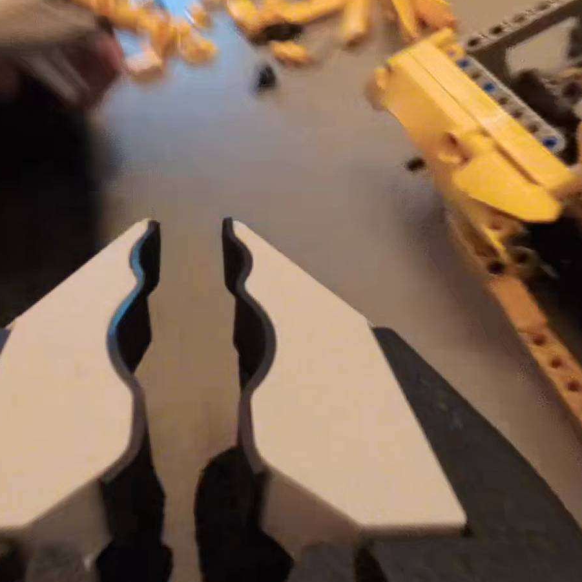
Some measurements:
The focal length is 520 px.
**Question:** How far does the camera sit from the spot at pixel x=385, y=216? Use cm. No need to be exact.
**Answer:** Around 23 cm.

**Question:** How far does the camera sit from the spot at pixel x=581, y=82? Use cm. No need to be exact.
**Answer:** Around 21 cm.

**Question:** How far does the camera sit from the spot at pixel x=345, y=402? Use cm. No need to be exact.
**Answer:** Around 8 cm.

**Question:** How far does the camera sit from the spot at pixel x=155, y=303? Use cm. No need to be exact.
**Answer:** Around 24 cm.

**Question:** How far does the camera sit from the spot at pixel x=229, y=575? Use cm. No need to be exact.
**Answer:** Around 17 cm.

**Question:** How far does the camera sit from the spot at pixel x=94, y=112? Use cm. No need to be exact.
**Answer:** Around 35 cm.

